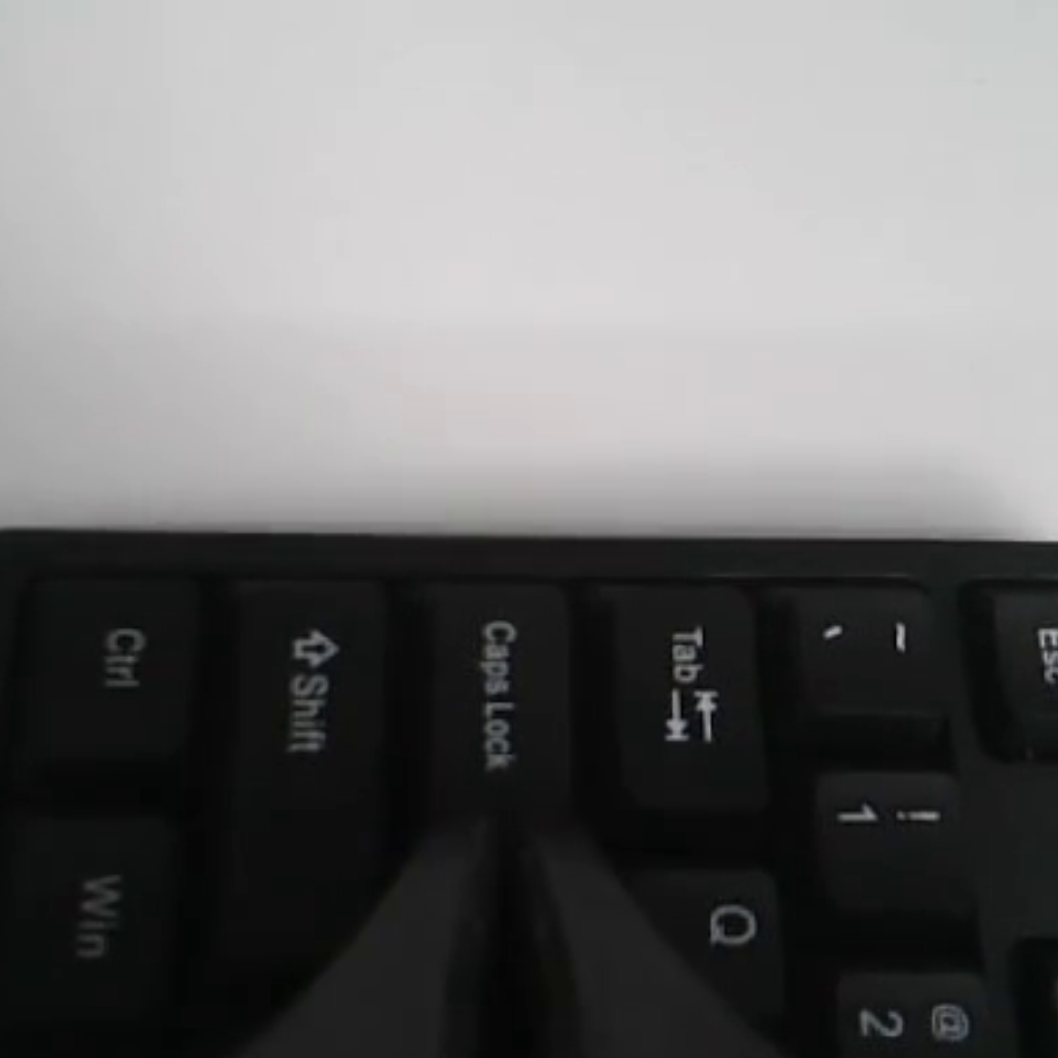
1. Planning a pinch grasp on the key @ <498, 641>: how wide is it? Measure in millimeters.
14 millimeters.
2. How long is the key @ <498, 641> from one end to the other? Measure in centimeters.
2.3 centimeters.
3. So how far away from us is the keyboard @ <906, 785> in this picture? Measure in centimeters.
13.2 centimeters.
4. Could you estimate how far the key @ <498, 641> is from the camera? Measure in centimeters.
13.5 centimeters.
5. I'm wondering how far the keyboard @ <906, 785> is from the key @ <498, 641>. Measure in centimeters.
4.2 centimeters.
